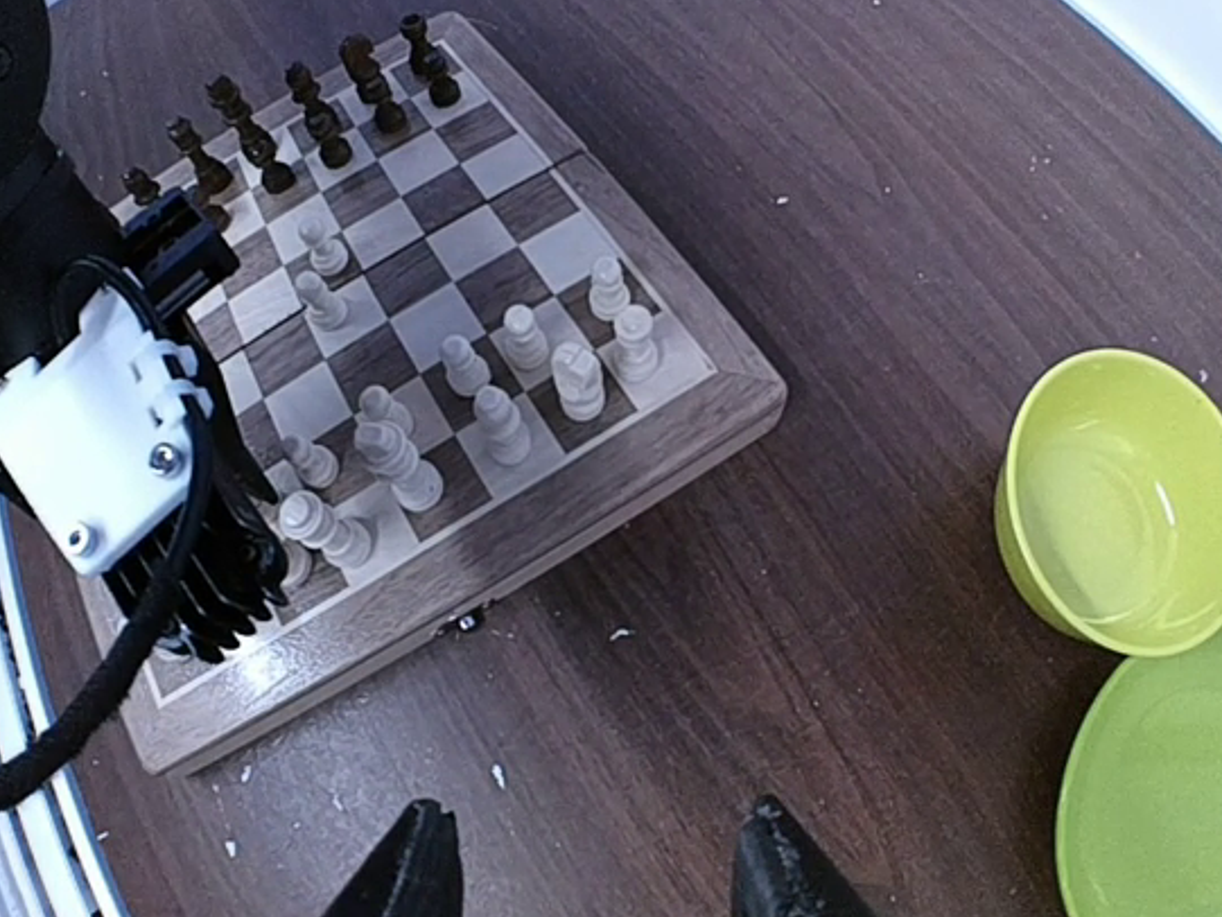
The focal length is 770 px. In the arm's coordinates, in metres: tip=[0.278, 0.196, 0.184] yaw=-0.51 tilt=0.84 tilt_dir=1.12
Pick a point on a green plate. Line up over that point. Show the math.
Green plate: at (1173, 823)
Where the gripper would land: (630, 784)
Gap right in the image ≈ 0.217 m
Gap up in the image ≈ -0.047 m
Image right, in the arm's axes = (cos(yaw), sin(yaw)) = (cos(-0.51), sin(-0.51)) = (0.873, -0.488)
Image up, in the arm's axes = (-sin(yaw), cos(yaw)) = (0.488, 0.873)
Move = gap right × image right + gap up × image up = 0.217 × (0.873, -0.488) + (-0.047) × (0.488, 0.873) = (0.167, -0.147) m
Target = tip + move = (0.278, 0.196) + (0.167, -0.147) = (0.445, 0.049) m
Length of the move = √(0.167² + (-0.147)²) = 0.222 m
Already lined up (within 0.02 m)? 0.222 ≥ 0.02, so no
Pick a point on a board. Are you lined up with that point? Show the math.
Board: at (475, 213)
Where the gripper would land: (630, 784)
Gap right in the image ≈ -0.057 m
Gap up in the image ≈ 0.227 m
Image right, in the arm's axes = (cos(yaw), sin(yaw)) = (cos(-0.51), sin(-0.51)) = (0.873, -0.488)
Image up, in the arm's axes = (-sin(yaw), cos(yaw)) = (0.488, 0.873)
Move = gap right × image right + gap up × image up = -0.057 × (0.873, -0.488) + 0.227 × (0.488, 0.873) = (0.061, 0.226) m
Target = tip + move = (0.278, 0.196) + (0.061, 0.226) = (0.339, 0.422) m
Length of the move = √(0.061² + 0.226²) = 0.234 m
Lined up (within 0.02 m)? 0.234 ≥ 0.02, so no
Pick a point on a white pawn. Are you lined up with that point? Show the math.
White pawn: at (391, 457)
Where the gripper would land: (630, 784)
Gap right in the image ≈ -0.076 m
Gap up in the image ≈ 0.109 m
Image right, in the arm's axes = (cos(yaw), sin(yaw)) = (cos(-0.51), sin(-0.51)) = (0.873, -0.488)
Image up, in the arm's axes = (-sin(yaw), cos(yaw)) = (0.488, 0.873)
Move = gap right × image right + gap up × image up = -0.076 × (0.873, -0.488) + 0.109 × (0.488, 0.873) = (-0.013, 0.132) m
Target = tip + move = (0.278, 0.196) + (-0.013, 0.132) = (0.265, 0.328) m
Length of the move = √((-0.013)² + 0.132²) = 0.133 m
Lined up (within 0.02 m)? 0.133 ≥ 0.02, so no
